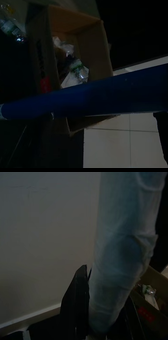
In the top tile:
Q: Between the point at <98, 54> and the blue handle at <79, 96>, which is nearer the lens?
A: blue handle at <79, 96>
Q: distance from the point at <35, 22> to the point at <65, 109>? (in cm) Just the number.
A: 52
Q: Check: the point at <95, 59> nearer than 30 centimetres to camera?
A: No.
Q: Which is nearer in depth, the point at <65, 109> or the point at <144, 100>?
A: point at <144, 100>
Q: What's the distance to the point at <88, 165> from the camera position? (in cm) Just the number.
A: 76
